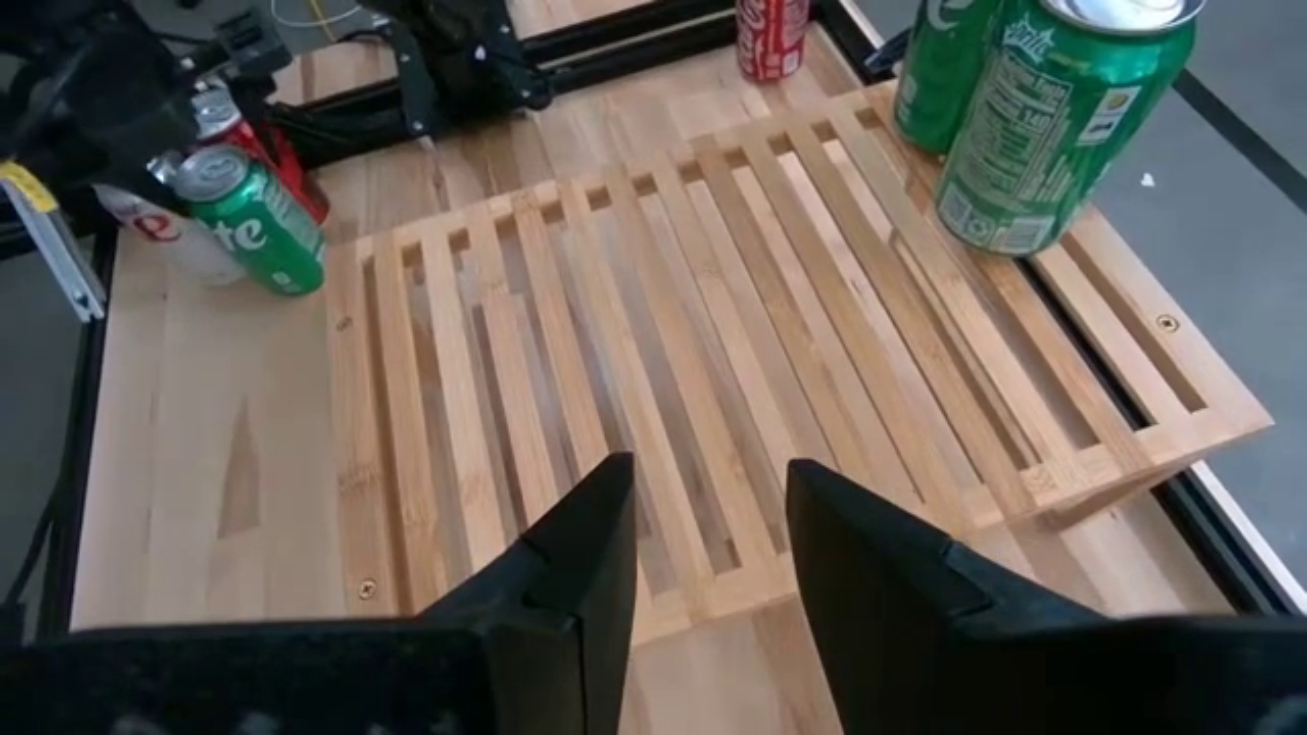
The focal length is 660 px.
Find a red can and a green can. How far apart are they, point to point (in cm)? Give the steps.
Red can: pixel (768, 33), depth ~ 59.6 cm
Green can: pixel (248, 207), depth ~ 48.8 cm
Difference in the image plane ~ 44.4 cm
Depth difference = 59.6 - 48.8 = 10.8 cm
Distance = sqrt(difference in the image plane**2 + depth difference**2) = sqrt(44.4**2 + 10.8**2) = 45.7 cm
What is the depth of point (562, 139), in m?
0.636
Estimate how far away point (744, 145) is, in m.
0.380
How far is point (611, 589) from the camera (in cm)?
7.4
